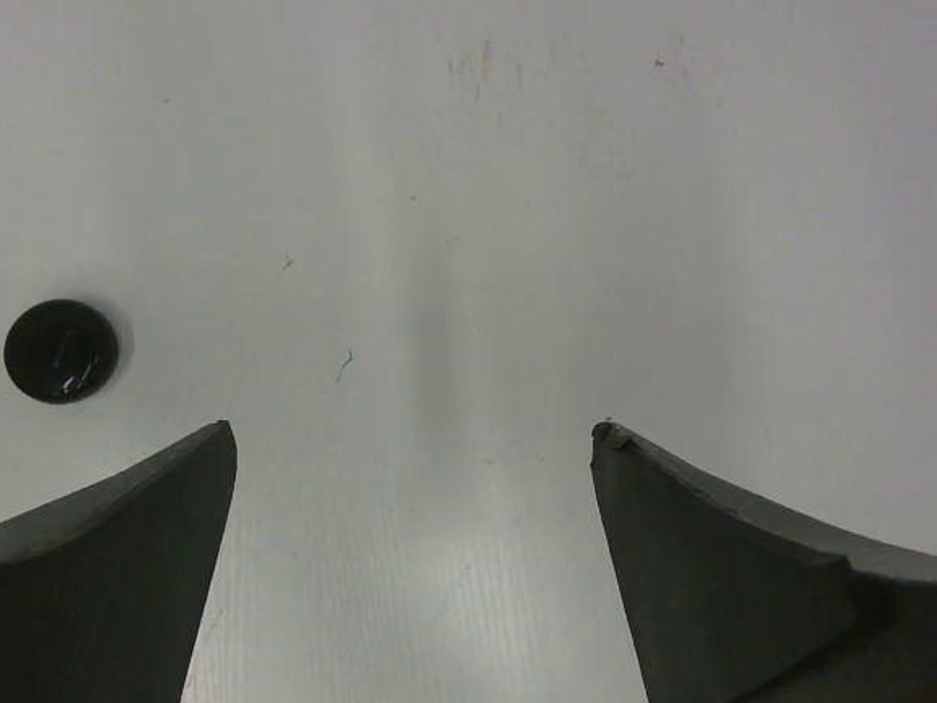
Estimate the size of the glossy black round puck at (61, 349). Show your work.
Actual size ≈ 4.8 cm
Edges: (22, 390), (99, 312)
Size in pixels = sqrt((99 - 22)^2 + (390 - 312)^2) = 110 px
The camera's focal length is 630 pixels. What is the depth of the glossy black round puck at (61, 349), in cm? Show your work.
Depth = focal length * actual size / size in pixels = 630 * 4.8 / 110 = 27.5 cm
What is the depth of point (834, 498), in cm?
31.3
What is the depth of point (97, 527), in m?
0.086
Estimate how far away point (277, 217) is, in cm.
31.6
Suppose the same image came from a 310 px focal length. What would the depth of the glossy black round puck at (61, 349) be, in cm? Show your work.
Depth = focal length * actual size / size in pixels = 310 * 4.8 / 110 = 13.5 cm
